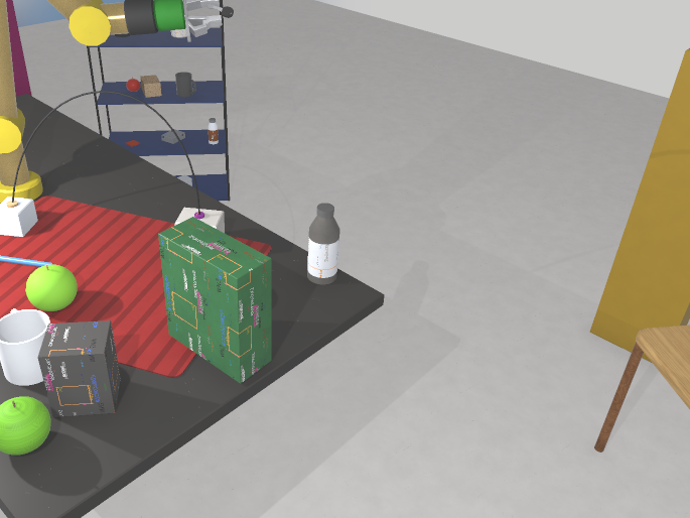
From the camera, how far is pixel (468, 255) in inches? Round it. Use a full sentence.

Pixel (468, 255) has a depth from the camera of 116 inches.

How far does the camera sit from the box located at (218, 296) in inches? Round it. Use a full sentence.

The box located at (218, 296) has a depth from the camera of 37 inches.

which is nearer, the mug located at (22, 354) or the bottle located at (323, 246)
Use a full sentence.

In the depth comparison of the mug located at (22, 354) and the bottle located at (323, 246), the closer one is the mug.

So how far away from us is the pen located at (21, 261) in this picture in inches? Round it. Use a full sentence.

Seen from the camera, the pen located at (21, 261) lies at a depth of 47 inches.

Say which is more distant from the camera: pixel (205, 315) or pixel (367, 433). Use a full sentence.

Ranking pixel (205, 315) and pixel (367, 433) by depth, the farther comes out as pixel (367, 433).

